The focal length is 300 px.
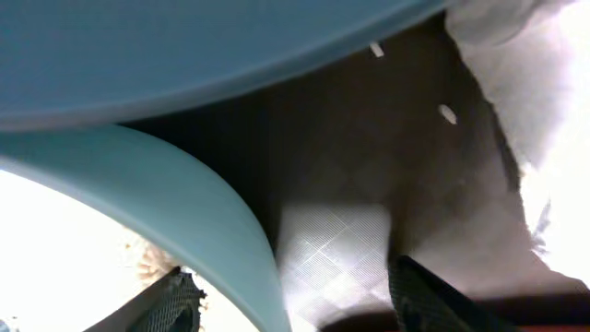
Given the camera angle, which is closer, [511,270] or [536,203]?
[536,203]

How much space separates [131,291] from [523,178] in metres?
0.12

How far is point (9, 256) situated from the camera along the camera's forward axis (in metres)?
0.09

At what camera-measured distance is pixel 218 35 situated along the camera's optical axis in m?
0.07

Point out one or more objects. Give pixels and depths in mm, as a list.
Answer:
- pale blue bowl [185,203]: 53 mm
- crumpled white tissue [535,111]: 61 mm

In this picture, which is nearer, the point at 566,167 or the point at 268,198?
the point at 566,167

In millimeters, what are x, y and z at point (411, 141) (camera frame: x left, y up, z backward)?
(-32, 7, -83)

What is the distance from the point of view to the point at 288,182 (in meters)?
0.09

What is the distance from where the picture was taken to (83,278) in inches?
3.67

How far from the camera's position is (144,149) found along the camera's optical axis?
61mm

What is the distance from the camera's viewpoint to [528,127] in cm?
6.2

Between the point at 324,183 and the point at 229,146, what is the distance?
0.097 ft

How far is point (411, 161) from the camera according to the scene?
86 mm

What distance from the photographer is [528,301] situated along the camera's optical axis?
0.342ft

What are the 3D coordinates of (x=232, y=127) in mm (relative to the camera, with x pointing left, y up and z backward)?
(18, 11, -83)

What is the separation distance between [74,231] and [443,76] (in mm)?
113

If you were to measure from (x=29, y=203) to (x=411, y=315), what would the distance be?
11.2 cm
